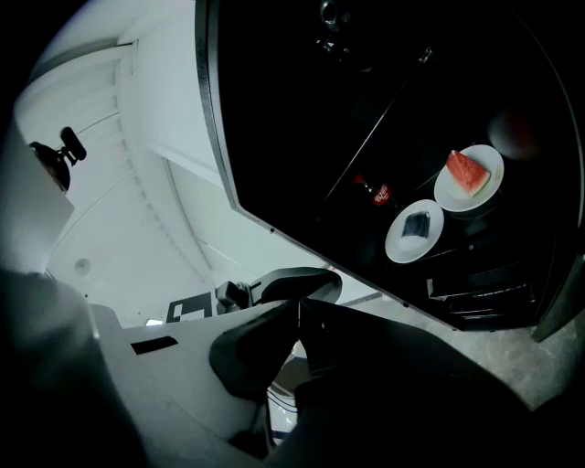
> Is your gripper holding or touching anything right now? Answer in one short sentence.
No, the gripper isn't holding or touching anything.
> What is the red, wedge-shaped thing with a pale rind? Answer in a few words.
A slice of watermelon
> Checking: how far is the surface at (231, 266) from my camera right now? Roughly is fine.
8 ft
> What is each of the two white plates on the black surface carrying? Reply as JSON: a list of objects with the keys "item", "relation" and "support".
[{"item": "red wedge-shaped item", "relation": "on", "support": "white plate"}, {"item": "dark blue-grey item", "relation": "on", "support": "white plate"}]
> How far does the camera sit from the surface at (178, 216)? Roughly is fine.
6 ft
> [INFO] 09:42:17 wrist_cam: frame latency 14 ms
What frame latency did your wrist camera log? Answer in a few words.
14 ms
